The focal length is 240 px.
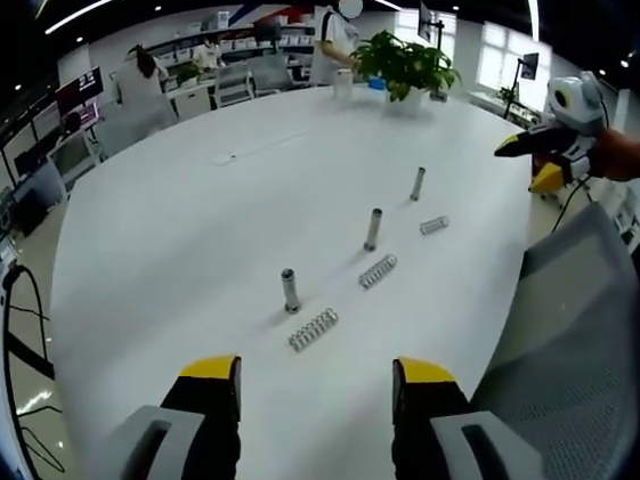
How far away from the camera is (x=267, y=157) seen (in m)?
0.50

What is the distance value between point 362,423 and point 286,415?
6.5cm

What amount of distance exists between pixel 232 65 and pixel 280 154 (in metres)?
2.71

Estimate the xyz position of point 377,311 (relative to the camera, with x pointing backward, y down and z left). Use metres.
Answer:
(-0.240, 0.075, -0.060)

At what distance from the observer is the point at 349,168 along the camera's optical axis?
0.46 meters

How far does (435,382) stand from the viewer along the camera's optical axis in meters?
0.07

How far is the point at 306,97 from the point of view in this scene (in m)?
0.98

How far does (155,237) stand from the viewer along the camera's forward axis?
32.2cm

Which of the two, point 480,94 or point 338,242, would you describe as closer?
point 338,242

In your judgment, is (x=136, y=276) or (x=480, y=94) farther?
(x=480, y=94)

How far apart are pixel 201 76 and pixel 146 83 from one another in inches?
57.16

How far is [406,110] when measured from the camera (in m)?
0.77

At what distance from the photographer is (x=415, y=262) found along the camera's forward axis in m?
0.29

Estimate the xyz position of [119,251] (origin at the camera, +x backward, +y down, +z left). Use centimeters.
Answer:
(-30.1, 1.5, 33.6)

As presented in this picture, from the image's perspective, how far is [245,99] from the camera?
99.99 inches

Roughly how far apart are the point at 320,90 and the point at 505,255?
1226 mm

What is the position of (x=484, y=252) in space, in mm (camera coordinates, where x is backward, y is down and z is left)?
(-300, 16, -245)

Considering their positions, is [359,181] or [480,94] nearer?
[359,181]

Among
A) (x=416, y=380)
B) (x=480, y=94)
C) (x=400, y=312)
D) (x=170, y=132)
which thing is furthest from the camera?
(x=480, y=94)

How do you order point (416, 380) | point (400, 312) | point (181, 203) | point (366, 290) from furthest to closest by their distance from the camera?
point (181, 203) > point (366, 290) > point (400, 312) > point (416, 380)

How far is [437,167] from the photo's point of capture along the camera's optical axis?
1.589 feet

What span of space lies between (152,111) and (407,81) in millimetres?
1202

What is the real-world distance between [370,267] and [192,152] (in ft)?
1.83
